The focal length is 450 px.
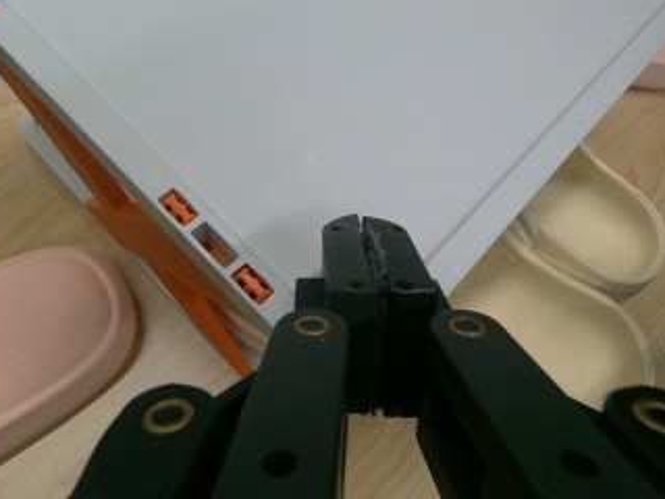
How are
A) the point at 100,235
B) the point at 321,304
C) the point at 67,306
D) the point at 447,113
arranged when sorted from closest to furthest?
the point at 321,304 < the point at 447,113 < the point at 67,306 < the point at 100,235

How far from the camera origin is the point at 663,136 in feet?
1.30

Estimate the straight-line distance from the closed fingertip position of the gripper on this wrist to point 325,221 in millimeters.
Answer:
13

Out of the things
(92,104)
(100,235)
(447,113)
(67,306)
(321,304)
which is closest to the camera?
(321,304)

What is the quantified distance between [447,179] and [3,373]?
0.22m

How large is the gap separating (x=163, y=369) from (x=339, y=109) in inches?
7.53

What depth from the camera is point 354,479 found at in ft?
0.82

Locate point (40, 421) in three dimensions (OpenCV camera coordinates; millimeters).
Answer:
(-147, 86, 220)

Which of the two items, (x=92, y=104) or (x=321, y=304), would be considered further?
(x=92, y=104)

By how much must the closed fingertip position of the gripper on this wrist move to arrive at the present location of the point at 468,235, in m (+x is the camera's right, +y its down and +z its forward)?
(0.031, -0.006, 0.011)

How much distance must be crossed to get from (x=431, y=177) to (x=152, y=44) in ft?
0.29

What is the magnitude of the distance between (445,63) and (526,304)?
211 mm

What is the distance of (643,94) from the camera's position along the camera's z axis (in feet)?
1.35

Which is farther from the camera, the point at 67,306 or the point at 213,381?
the point at 213,381

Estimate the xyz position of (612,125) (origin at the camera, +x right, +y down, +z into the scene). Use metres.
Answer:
(0.238, -0.105, 0.390)

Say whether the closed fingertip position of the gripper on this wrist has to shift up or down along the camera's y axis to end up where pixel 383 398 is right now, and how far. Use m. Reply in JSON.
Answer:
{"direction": "down", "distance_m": 0.027}

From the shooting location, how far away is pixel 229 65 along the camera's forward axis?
13.0cm

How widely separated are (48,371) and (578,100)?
9.99 inches

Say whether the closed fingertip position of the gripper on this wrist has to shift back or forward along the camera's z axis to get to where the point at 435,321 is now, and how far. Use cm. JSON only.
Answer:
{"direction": "back", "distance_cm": 3.6}

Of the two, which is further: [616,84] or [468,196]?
[616,84]

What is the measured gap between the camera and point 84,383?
226 millimetres

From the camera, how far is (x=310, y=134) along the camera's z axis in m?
0.13

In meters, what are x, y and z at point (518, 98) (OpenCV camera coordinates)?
(0.059, -0.048, 0.146)

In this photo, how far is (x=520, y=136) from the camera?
140 millimetres

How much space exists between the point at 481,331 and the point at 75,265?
0.756ft

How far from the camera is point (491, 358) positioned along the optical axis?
0.07 m

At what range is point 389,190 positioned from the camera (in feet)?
0.41
